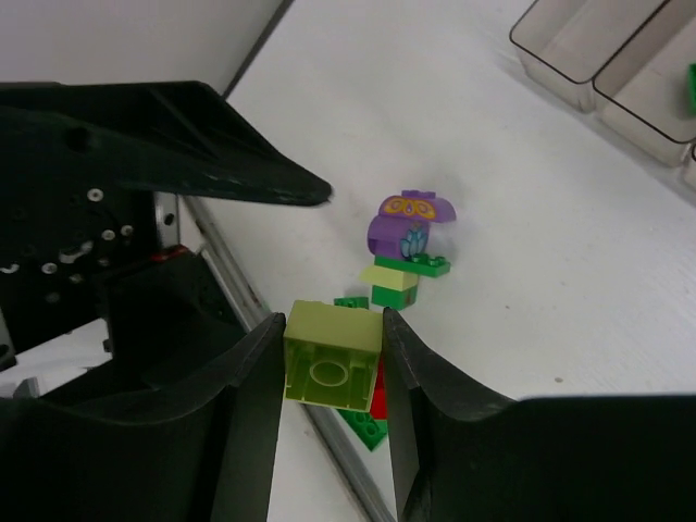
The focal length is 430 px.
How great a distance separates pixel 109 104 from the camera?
0.502 ft

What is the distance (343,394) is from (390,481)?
320 mm

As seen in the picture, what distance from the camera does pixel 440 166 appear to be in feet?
1.369

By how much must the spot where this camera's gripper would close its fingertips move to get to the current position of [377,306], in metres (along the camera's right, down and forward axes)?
(0.033, 0.023, 0.288)

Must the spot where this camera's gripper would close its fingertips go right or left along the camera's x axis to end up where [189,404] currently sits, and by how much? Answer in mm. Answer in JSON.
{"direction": "left", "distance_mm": 22}

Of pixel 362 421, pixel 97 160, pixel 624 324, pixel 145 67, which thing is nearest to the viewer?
pixel 97 160

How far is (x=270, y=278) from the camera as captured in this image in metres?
0.528

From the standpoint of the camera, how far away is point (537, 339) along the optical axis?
357mm

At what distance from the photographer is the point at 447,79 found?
16.55 inches

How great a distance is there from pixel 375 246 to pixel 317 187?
23.6cm

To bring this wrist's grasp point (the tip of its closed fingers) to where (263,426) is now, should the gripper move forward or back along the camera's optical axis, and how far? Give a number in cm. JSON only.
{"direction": "back", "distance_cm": 4.6}

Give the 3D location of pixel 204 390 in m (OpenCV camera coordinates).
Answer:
(-0.028, 0.024, 0.081)

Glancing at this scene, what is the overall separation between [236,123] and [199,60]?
1.773 feet

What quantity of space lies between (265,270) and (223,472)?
0.469 meters

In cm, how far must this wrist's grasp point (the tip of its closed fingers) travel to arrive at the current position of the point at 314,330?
1.0

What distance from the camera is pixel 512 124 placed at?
38.3cm

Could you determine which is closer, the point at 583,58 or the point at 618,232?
the point at 618,232

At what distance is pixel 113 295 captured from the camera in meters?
0.191

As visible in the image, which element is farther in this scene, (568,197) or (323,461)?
(323,461)

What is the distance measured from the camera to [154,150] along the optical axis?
0.140 metres

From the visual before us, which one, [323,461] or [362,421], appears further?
[323,461]

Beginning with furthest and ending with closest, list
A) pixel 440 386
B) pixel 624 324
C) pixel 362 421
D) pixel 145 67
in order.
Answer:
1. pixel 145 67
2. pixel 362 421
3. pixel 624 324
4. pixel 440 386

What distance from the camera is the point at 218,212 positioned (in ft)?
1.940

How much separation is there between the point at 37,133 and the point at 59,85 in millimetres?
24

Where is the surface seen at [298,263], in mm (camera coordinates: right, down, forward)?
(-60, -1, 504)

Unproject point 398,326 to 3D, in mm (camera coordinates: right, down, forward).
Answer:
(14, 18, 123)

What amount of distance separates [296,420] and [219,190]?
1.297 ft
